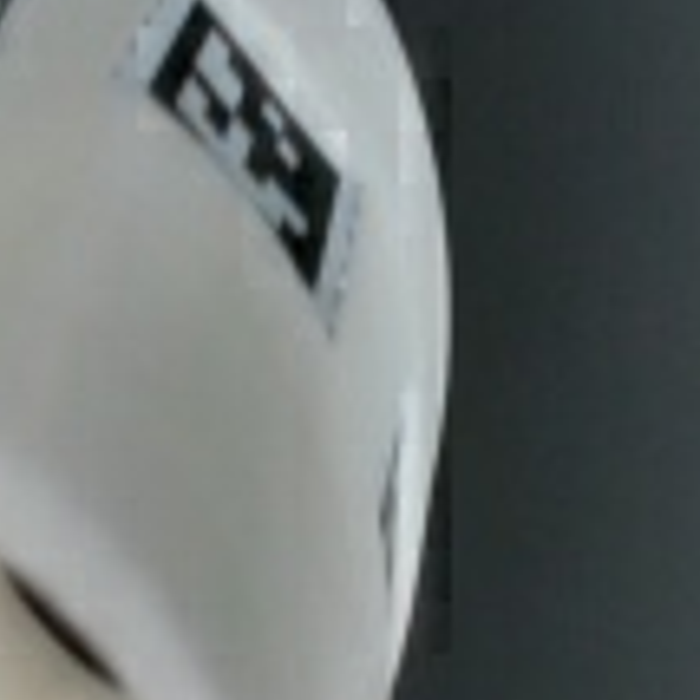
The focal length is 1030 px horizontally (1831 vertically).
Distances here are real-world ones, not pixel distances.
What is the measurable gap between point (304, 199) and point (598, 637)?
0.091 metres

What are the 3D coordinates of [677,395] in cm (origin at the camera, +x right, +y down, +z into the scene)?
(5.5, 0.4, 17.0)

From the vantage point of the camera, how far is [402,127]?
5.93 inches

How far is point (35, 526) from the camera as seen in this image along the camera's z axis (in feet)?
0.226

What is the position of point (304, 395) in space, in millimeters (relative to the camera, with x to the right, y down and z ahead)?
(-4, 2, 95)

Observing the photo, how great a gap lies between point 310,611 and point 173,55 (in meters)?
0.039

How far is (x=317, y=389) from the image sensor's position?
98mm

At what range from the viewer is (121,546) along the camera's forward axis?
70 mm

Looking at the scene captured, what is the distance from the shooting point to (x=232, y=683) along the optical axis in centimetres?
7.2

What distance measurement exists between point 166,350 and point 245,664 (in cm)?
1.7

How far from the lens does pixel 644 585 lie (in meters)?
0.176

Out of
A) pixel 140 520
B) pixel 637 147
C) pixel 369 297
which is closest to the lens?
pixel 140 520

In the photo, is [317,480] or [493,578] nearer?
[317,480]

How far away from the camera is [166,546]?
0.073 meters

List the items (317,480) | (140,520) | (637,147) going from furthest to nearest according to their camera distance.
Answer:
1. (637,147)
2. (317,480)
3. (140,520)

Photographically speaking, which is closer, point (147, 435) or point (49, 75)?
point (147, 435)

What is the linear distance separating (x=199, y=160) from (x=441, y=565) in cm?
9.0

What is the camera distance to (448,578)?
178mm

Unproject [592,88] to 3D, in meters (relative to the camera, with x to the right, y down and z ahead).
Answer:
(0.038, -0.023, 0.163)

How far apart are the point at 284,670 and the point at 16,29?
50 mm

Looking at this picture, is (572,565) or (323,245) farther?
(572,565)

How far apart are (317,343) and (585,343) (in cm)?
8.1

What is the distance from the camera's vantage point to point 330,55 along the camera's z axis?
0.134 meters
